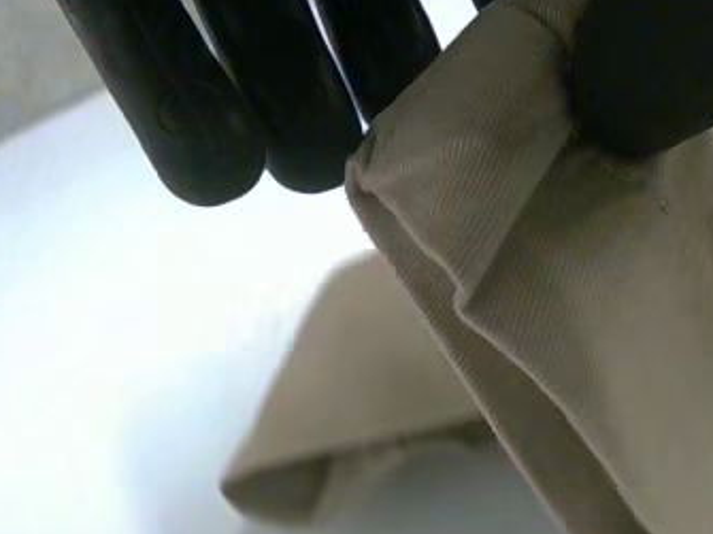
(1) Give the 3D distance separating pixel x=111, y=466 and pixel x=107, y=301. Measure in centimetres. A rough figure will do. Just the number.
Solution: 11
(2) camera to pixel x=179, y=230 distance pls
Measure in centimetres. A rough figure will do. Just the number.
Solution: 49
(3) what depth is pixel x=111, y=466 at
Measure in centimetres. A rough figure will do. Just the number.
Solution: 37
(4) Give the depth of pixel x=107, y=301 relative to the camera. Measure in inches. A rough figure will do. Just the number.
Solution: 18
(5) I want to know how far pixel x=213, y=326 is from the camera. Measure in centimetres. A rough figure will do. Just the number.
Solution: 42
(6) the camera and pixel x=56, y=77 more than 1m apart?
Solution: No.
